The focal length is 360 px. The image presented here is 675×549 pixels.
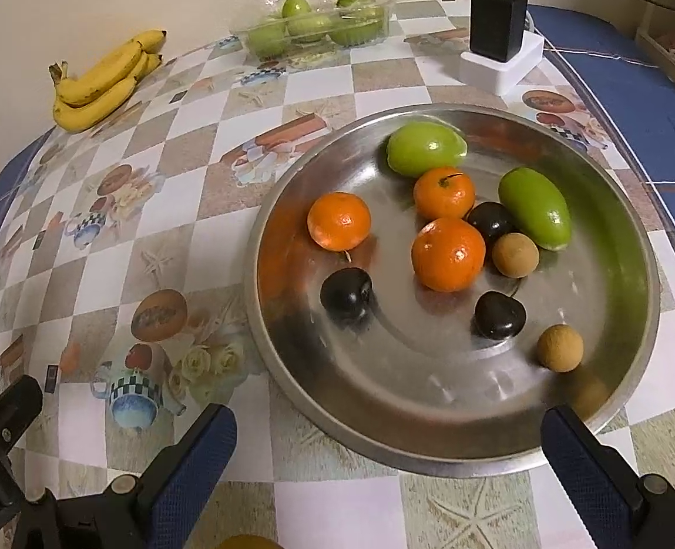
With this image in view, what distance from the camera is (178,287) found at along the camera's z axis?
0.24 metres

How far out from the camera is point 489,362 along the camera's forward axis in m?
0.17

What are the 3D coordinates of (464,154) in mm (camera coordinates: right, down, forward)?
(83, -82, 221)

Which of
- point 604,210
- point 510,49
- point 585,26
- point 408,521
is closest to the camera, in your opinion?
point 408,521

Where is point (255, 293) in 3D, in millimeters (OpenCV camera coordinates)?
(-42, 9, 183)

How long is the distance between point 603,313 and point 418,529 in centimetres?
15.6

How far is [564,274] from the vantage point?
0.603 feet

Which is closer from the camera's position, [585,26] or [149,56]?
[585,26]

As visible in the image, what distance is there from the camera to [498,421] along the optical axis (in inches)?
6.07

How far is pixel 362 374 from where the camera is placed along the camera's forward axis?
183mm

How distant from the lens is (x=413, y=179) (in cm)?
23.7

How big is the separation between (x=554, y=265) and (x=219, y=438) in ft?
0.65

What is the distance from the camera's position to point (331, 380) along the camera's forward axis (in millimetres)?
176

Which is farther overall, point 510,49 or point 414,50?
point 414,50

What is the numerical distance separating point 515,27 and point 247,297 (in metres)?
0.29

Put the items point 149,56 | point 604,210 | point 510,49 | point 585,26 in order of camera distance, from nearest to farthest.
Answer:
point 604,210
point 510,49
point 585,26
point 149,56

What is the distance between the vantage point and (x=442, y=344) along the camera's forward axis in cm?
18.2

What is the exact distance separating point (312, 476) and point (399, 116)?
0.751ft

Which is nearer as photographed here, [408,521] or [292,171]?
[408,521]

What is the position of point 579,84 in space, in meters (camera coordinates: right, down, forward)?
(0.238, -0.205, 0.271)

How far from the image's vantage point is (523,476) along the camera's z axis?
13.9 centimetres

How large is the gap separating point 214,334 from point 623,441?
0.25m

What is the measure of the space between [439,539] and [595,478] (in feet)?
0.36
